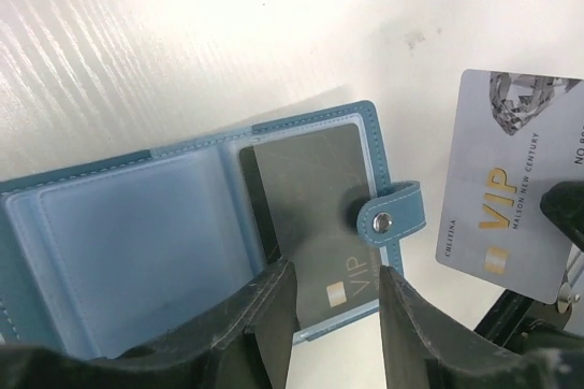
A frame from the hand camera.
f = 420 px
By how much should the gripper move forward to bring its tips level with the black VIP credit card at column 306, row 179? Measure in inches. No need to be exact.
2 in.

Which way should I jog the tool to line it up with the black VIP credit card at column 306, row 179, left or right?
Left.

